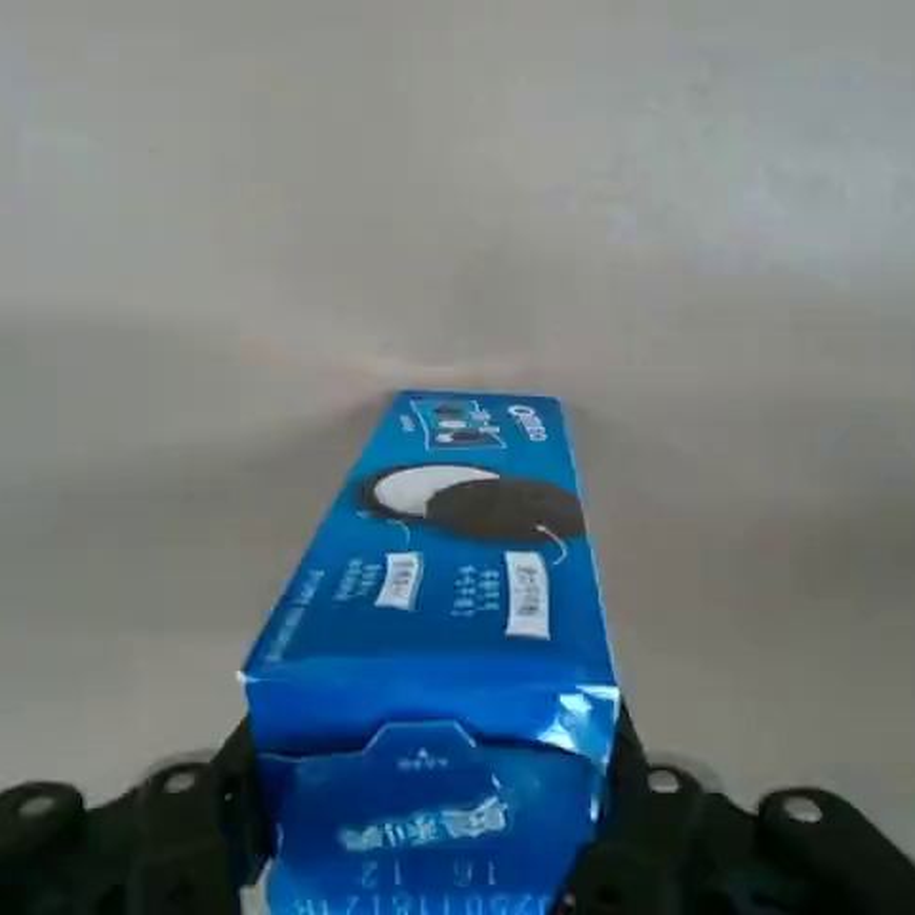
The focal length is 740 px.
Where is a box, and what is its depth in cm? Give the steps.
Location: (431, 687)
Opposite edges: (250, 652), (609, 652)
Span in the image = 609 - 250 = 359 px
Actual span: about 5.3 cm
Distance = focal length * actual span / span in the image = 740 * 5.3 / 359 = 10.9 cm
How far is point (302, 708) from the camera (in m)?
0.107
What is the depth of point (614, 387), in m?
0.287
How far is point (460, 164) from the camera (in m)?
0.259
